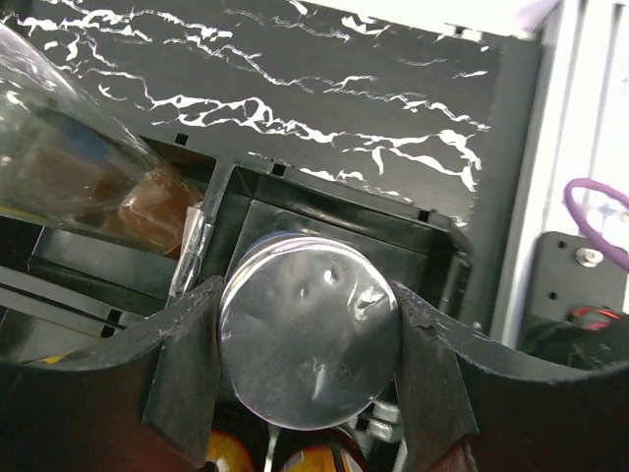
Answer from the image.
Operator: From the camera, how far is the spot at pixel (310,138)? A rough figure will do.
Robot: Approximately 12 inches.
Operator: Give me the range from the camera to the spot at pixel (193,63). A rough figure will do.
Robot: The camera is 13 inches from the spot at pixel (193,63).
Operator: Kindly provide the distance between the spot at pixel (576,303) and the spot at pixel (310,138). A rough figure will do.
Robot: Just about 9 inches.
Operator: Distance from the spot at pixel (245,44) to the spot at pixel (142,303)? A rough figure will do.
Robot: That's roughly 9 inches.
